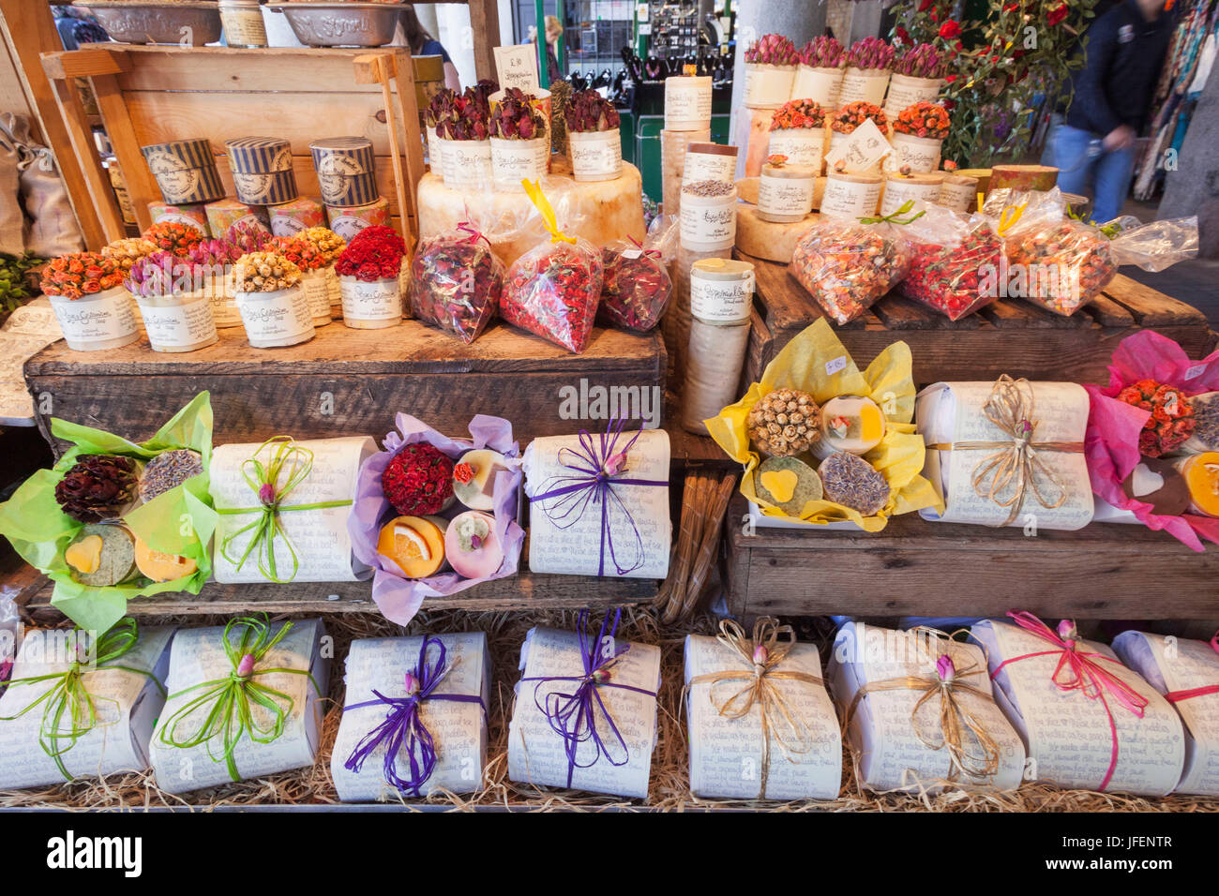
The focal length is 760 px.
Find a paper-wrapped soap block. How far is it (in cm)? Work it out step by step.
Pixel: (1083, 718)
Edge pixels: (973, 633), (1175, 782)
Size in the image = sqrt((1175 - 973)**2 + (782 - 633)**2) = 251 px
Real size ~ 20.1 cm
Depth = focal length * real size / size in the image = 760 * 20.1 / 251 = 60.9 cm
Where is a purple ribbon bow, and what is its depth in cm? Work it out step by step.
Pixel: (588, 697)
Edge pixels: (569, 786), (606, 611)
Size in the image = sqrt((606 - 569)**2 + (786 - 611)**2) = 179 px
Real size ~ 14.6 cm
Depth = focal length * real size / size in the image = 760 * 14.6 / 179 = 62.0 cm
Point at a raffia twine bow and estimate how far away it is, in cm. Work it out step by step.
Pixel: (762, 689)
Edge pixels: (738, 623), (764, 796)
Size in the image = sqrt((764 - 738)**2 + (796 - 623)**2) = 175 px
Real size ~ 14.5 cm
Depth = focal length * real size / size in the image = 760 * 14.5 / 175 = 63.0 cm
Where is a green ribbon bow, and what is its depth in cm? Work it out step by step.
Pixel: (236, 696)
Edge pixels: (207, 754), (285, 621)
Size in the image = sqrt((285 - 207)**2 + (754 - 621)**2) = 154 px
Real size ~ 12.8 cm
Depth = focal length * real size / size in the image = 760 * 12.8 / 154 = 63.2 cm
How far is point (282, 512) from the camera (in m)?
0.609
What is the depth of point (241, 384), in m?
0.653
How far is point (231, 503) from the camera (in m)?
0.608
